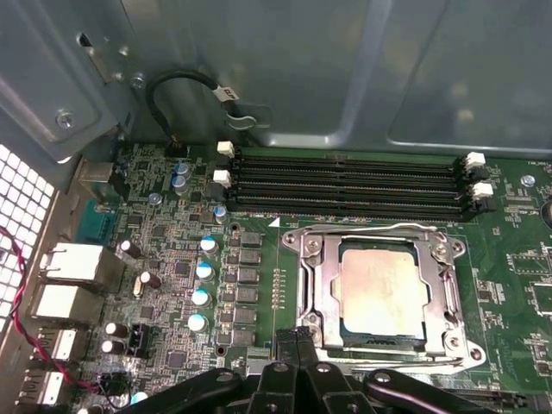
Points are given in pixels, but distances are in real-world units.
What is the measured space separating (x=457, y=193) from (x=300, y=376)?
148 mm

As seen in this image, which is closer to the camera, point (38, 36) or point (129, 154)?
point (38, 36)

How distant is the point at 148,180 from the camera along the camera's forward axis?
210mm

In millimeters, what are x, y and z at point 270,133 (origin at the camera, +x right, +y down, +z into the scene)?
(-2, -49, 216)

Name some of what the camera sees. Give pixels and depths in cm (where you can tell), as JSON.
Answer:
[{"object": "cpu cover", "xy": [321, 290], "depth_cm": 17.6}, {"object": "thin wire lever", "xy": [407, 224]}]

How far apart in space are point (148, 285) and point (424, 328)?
14.3 cm

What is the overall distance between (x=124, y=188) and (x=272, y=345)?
123 millimetres

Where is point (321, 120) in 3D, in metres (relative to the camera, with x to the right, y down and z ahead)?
(0.028, -0.054, 0.203)

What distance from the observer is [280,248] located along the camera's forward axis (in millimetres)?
192

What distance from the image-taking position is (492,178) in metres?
0.21

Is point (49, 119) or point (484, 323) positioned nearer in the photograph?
point (49, 119)

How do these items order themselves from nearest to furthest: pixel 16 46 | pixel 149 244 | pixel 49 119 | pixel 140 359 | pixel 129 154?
pixel 16 46
pixel 49 119
pixel 140 359
pixel 149 244
pixel 129 154

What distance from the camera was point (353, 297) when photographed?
0.17 m

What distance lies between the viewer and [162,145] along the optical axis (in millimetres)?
221

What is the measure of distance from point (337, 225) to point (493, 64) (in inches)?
4.26

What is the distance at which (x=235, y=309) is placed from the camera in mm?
173

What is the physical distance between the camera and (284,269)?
18.6 centimetres

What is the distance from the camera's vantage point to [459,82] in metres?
0.17
